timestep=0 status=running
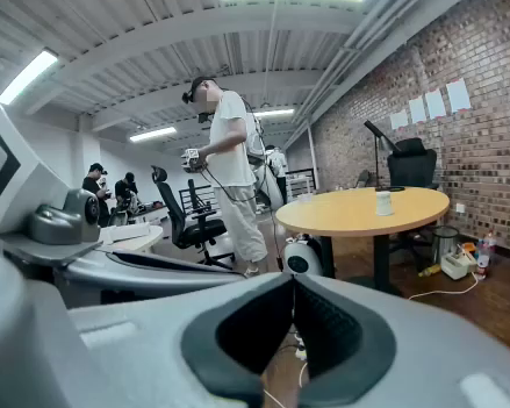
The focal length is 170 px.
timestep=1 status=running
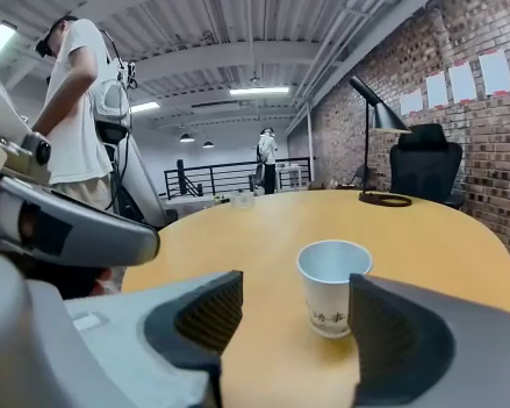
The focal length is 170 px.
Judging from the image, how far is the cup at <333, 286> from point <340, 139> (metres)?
About 3.5 m
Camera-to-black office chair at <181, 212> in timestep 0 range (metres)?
About 1.8 m
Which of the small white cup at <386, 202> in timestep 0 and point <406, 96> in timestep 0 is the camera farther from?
Point <406, 96> in timestep 0
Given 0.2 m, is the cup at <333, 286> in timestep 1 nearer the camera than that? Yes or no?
Yes
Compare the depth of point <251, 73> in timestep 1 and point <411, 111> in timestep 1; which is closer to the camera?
Point <411, 111> in timestep 1
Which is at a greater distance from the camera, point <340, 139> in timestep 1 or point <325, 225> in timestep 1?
Point <340, 139> in timestep 1
